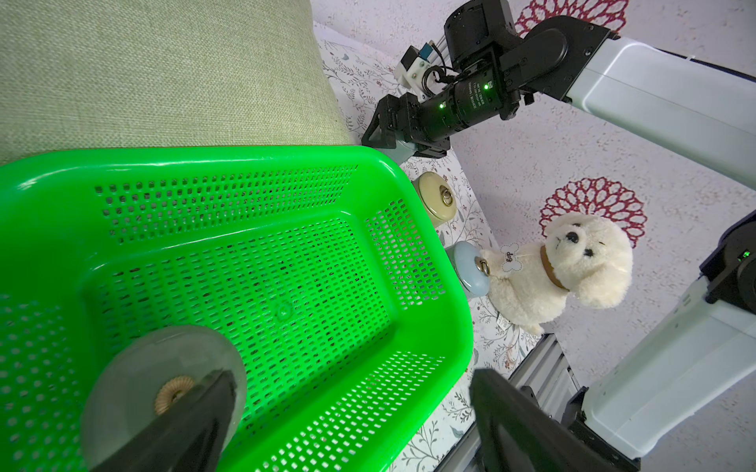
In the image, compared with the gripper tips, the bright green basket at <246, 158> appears higher.
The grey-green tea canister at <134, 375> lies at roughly 143 mm from the camera.
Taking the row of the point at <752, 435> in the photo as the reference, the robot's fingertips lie above it.
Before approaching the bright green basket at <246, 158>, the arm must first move 98 mm left and 39 mm up.
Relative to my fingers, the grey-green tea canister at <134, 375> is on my left.
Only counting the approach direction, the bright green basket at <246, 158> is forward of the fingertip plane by 169 mm.
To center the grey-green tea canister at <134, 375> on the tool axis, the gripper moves 122 mm left and 41 mm down.
